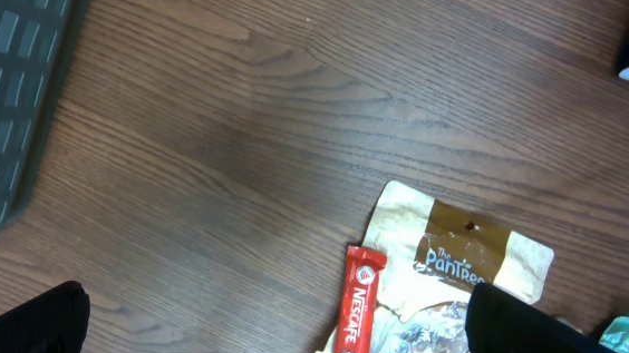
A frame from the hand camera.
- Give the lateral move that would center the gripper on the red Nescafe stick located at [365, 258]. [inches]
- right by 3.1 in
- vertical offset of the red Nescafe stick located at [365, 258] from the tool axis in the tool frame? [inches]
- down by 5.1 in
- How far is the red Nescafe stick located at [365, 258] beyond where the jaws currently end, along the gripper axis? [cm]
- 17.5 cm
